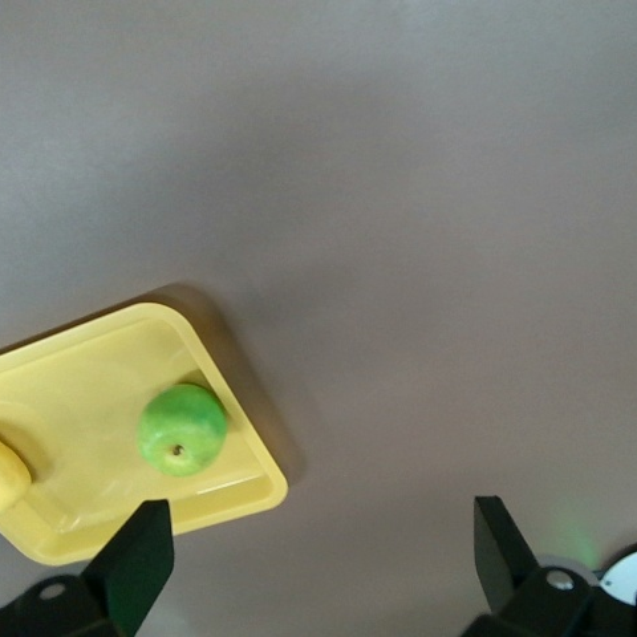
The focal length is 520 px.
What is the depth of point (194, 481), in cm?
57.3
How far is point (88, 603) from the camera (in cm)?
10.0
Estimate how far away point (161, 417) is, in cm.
45.0
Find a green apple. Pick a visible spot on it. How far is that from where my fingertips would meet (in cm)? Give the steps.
Where the fingertips would meet: at (323, 507), depth ≈ 16.4 cm
Green apple: at (182, 431), depth ≈ 44.9 cm
Forward = object depth - fingertip depth = 44.9 - 16.4 = 28.5 cm
Right of the fingertips ≈ -14.2 cm
Down from the fingertips ≈ 3.8 cm
Distance = sqrt(forward^2 + right^2 + down^2) = sqrt(28.5^2 + (-14.2)^2 + 3.8^2) = 32.1 cm
